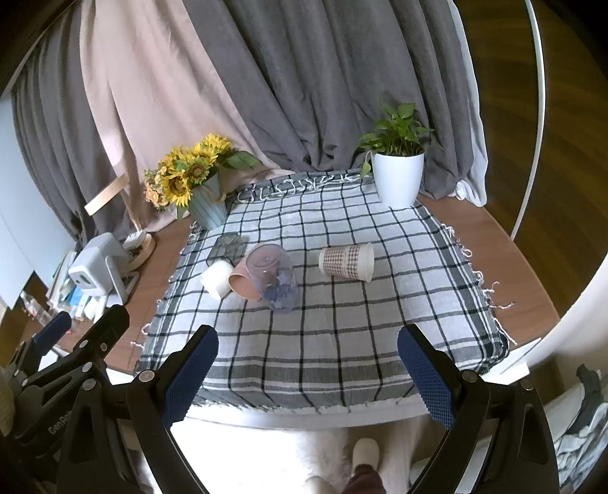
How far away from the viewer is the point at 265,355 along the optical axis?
35.8 cm

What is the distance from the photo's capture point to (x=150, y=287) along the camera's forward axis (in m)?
0.545

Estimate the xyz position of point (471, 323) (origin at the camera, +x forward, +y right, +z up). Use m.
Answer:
(0.314, 0.275, -0.105)

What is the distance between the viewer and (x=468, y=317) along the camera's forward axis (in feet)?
1.058

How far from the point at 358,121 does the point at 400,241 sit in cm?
39.0

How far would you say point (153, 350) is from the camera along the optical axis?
39.3 cm

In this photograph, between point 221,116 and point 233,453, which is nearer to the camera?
point 221,116

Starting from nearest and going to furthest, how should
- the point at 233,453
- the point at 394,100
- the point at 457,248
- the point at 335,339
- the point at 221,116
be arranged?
1. the point at 335,339
2. the point at 457,248
3. the point at 394,100
4. the point at 221,116
5. the point at 233,453

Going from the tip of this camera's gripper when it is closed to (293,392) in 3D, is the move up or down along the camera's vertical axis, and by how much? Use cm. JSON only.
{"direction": "down", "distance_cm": 16.0}

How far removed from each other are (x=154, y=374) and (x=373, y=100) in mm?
708

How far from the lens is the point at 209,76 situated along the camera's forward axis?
49.4 centimetres

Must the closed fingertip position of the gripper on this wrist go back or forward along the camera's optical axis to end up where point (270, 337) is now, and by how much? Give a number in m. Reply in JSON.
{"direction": "forward", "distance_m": 0.253}

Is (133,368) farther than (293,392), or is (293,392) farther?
(133,368)

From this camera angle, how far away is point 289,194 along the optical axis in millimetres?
720

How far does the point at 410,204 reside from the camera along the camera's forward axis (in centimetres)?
56.5

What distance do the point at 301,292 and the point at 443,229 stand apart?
349 millimetres

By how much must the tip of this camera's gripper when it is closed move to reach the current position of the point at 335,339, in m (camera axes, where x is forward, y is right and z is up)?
(0.227, 0.044, -0.089)

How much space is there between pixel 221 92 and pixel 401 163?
56.5 cm

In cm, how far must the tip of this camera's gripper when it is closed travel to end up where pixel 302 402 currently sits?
27.9

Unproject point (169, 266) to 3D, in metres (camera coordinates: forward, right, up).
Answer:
(0.594, -0.398, -0.017)

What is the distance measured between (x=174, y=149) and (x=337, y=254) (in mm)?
527

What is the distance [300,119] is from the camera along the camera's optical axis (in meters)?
0.573

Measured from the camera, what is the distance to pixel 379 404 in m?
0.322

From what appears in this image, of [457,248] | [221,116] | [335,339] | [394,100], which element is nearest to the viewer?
[335,339]

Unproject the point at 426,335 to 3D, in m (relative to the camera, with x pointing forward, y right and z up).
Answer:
(0.324, 0.189, -0.118)

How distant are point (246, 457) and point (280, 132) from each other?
1.276 meters

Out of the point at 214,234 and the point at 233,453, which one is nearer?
the point at 214,234
